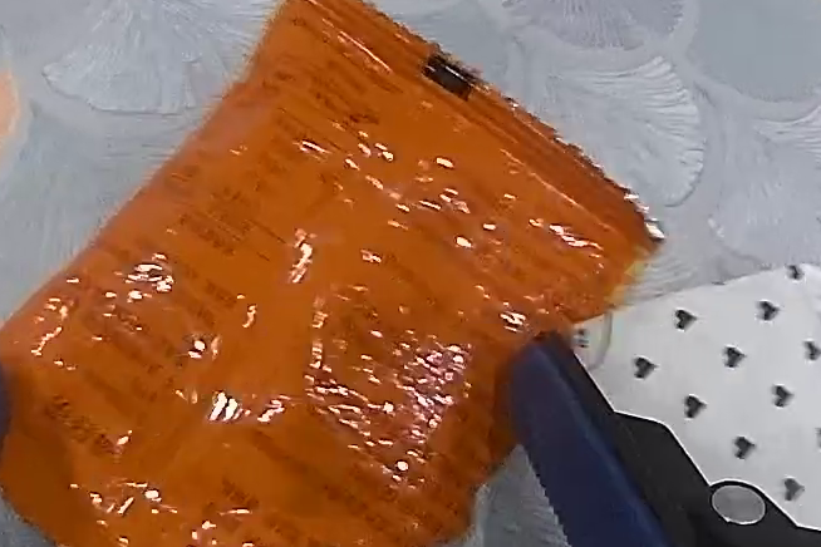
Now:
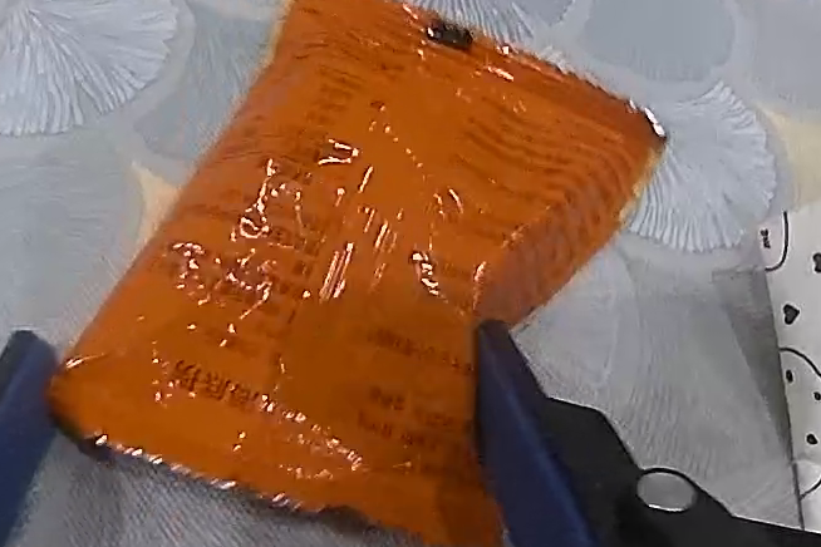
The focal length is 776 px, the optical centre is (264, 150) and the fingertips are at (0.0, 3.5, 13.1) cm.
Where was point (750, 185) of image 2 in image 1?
out of view
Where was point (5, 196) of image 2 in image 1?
[112, 175]
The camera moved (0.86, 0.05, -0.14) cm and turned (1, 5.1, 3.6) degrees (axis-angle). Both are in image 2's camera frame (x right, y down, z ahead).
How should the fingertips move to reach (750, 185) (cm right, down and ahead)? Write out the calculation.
Match in image 1: out of view, so can't triangulate
Depth ≈ 15.0 cm
Right of the camera ≈ 11.0 cm
Down from the camera ≈ 0.8 cm
From the fingertips = (right, down, depth) − fingertips = (11.0, 0.8, 15.0) − (0.0, 3.5, 13.1) = (11.0, -2.7, 1.9) cm
If I closed now, would that point be between the fingertips? no
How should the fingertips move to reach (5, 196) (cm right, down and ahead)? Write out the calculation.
Match in image 1: (112, 175)
Lens distortion: too large to triangulate
Depth ≈ 14.4 cm
Right of the camera ≈ -5.0 cm
Down from the camera ≈ 0.9 cm
From the fingertips = (right, down, depth) − fingertips = (-5.0, 0.9, 14.4) − (0.0, 3.5, 13.1) = (-5.0, -2.6, 1.3) cm
If I closed now, would that point be between the fingertips? no
